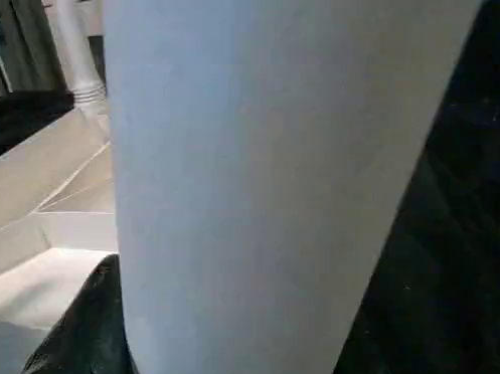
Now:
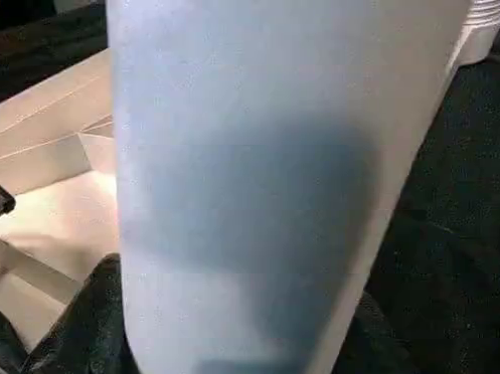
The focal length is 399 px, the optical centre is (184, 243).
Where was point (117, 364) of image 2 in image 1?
on the gripper
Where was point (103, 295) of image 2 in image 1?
on the gripper
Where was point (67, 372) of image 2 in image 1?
on the gripper
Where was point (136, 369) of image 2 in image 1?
on the gripper
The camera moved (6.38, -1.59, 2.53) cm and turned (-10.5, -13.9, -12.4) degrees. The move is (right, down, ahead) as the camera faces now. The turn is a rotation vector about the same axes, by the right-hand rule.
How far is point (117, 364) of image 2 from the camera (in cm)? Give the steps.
In image 1: it moves with the camera, so can't triangulate
Depth ≈ 6.8 cm
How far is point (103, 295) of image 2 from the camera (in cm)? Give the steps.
In image 1: it moves with the camera, so can't triangulate
Depth ≈ 7.7 cm
